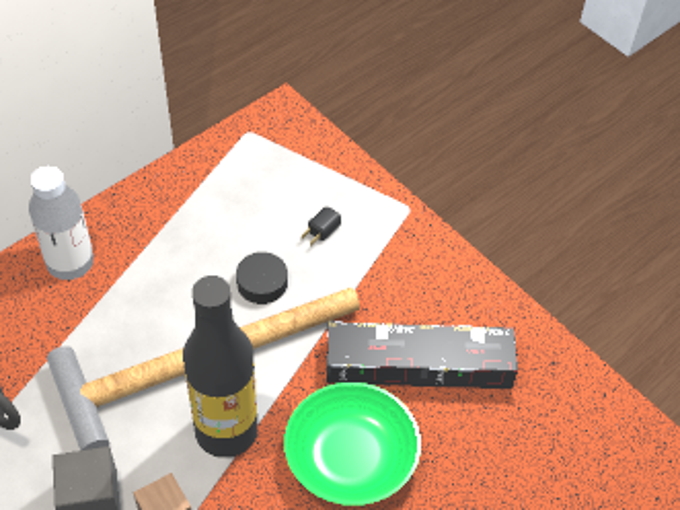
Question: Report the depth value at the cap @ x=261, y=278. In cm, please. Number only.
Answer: 116.2

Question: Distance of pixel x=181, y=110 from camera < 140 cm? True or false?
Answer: false

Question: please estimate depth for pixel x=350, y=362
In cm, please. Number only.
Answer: 108.9

